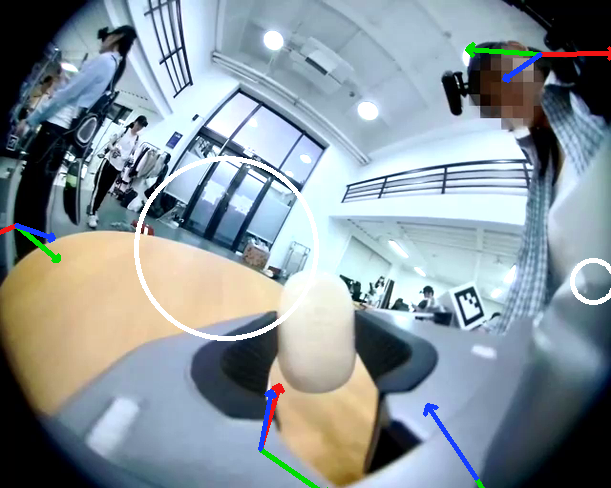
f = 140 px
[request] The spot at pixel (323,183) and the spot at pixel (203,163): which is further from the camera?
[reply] the spot at pixel (323,183)
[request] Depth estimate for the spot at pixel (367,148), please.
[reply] 3.77 m
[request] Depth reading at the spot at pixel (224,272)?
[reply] 0.57 m
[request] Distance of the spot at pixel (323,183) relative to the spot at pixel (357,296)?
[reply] 3.93 m
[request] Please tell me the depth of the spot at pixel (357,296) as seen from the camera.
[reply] 4.78 m
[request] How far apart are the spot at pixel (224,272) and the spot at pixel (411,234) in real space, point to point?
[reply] 3.68 m
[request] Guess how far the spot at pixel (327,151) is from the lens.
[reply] 3.61 m
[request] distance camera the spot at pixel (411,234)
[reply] 2.97 m
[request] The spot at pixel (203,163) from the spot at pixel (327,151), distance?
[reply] 3.19 m
